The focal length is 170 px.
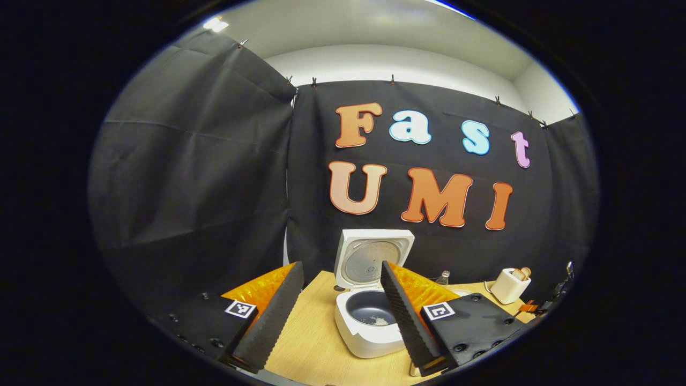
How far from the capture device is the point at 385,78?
0.893 meters

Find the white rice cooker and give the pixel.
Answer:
(370, 335)

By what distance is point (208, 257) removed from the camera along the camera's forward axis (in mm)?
484

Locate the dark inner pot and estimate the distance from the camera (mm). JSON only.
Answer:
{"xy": [370, 311], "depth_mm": 468}

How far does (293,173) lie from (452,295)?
1.049 meters

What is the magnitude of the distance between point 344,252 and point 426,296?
1.222ft

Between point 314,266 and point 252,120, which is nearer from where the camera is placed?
point 252,120

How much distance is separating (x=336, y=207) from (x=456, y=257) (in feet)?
2.526

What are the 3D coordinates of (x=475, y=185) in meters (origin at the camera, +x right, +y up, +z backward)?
(0.697, 0.055, -0.712)

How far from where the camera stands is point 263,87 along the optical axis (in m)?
0.710

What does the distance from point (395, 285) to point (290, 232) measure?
102.8 centimetres

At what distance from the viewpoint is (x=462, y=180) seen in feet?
2.402

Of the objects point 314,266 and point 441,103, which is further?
point 314,266

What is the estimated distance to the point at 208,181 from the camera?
19.87 inches

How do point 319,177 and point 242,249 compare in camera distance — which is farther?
point 319,177

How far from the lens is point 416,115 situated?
0.811 metres

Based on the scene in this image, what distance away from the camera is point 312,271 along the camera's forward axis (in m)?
1.057

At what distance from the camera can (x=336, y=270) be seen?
1.474 ft

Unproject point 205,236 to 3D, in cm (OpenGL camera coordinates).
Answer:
(-53.2, -18.1, -48.6)
